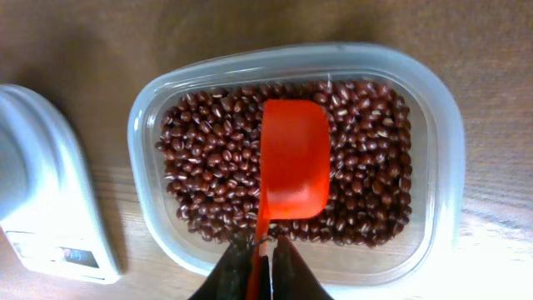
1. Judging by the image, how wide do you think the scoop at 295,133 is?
Around 3.0 cm, I'd say.
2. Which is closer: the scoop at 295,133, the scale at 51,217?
That would be the scoop.
